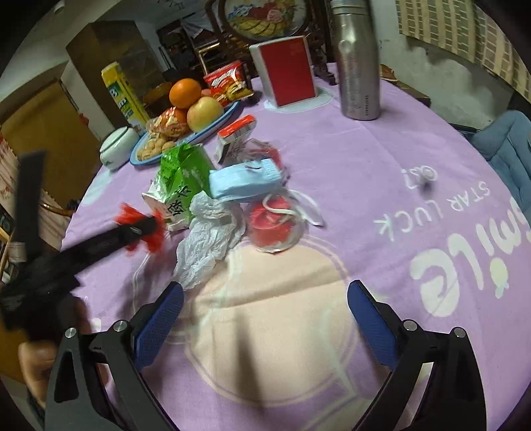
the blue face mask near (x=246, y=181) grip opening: 3.6 cm
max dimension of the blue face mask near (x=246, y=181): 6.4 cm
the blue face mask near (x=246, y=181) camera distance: 17.2 cm
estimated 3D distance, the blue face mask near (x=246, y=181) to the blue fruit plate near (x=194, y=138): 24.1 cm
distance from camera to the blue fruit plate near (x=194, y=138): 34.1 cm
